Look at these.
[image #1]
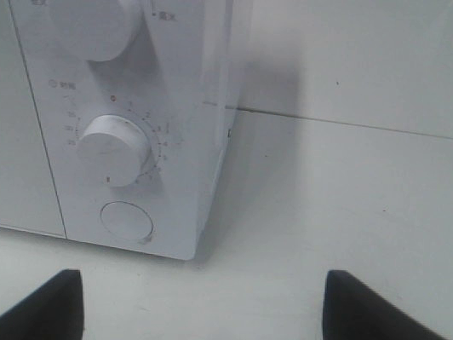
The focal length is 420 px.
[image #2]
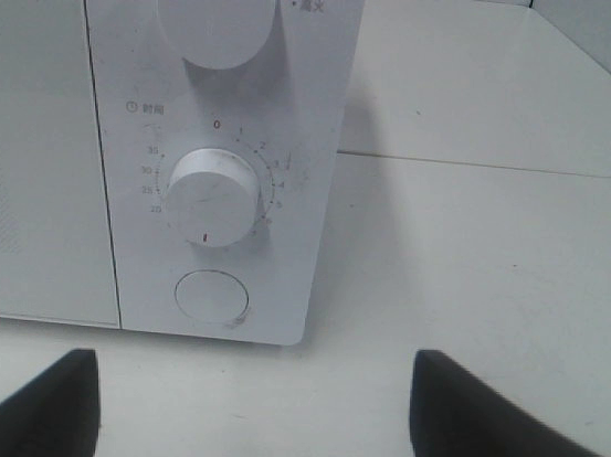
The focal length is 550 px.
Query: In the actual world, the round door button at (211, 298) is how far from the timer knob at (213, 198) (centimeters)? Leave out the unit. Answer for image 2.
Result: 7.0
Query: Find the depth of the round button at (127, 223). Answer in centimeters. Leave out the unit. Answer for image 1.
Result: 28.3
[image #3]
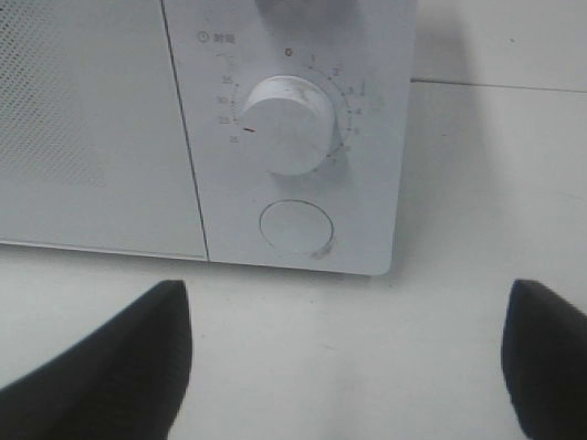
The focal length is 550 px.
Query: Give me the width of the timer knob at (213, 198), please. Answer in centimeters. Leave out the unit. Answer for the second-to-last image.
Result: 3.6
